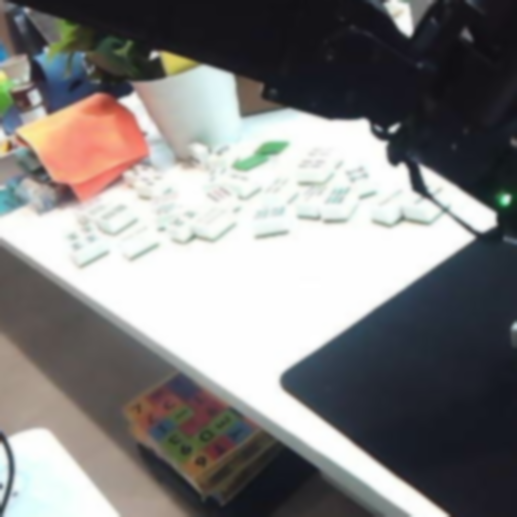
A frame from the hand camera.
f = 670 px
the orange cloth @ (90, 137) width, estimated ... 16 cm
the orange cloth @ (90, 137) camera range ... 101 cm
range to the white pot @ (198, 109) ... 99 cm
